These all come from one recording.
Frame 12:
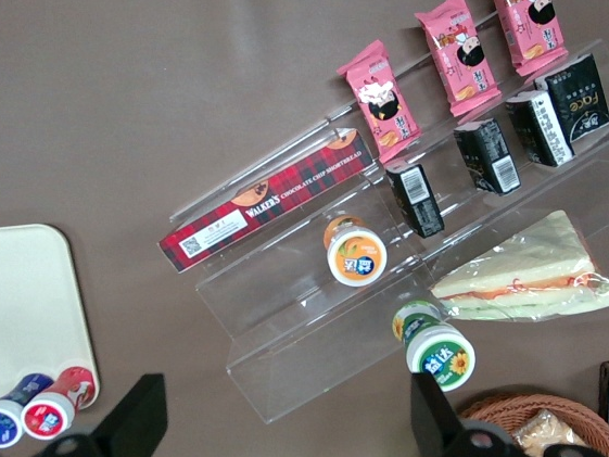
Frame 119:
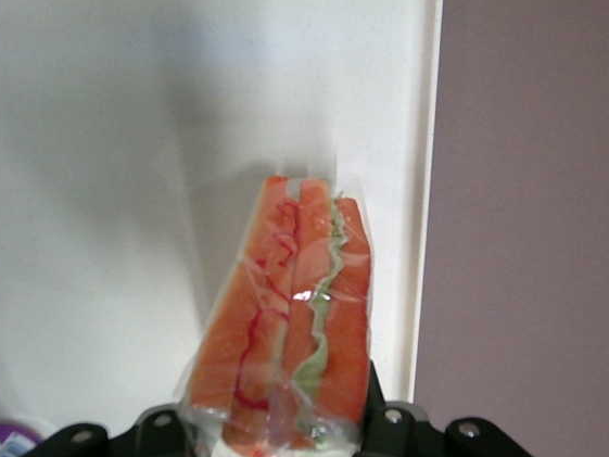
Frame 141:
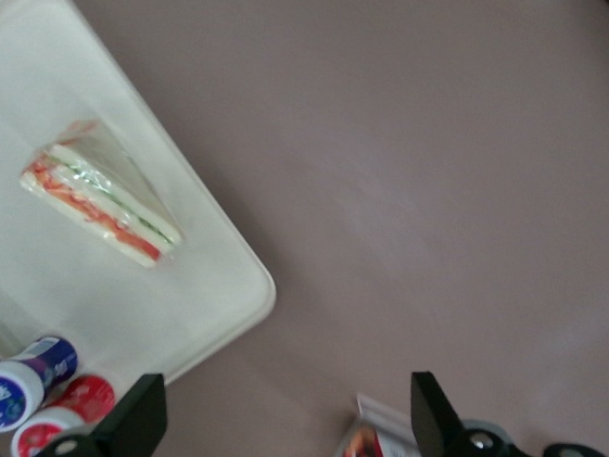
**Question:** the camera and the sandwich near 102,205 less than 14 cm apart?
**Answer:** no

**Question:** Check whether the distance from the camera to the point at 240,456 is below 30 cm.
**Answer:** no

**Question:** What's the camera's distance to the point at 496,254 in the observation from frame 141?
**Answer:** 44.2 cm

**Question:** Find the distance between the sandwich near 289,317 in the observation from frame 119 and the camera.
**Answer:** 13.0 cm

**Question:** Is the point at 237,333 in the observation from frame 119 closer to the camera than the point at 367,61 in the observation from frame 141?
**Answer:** yes

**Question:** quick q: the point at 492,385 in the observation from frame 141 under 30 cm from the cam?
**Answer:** no

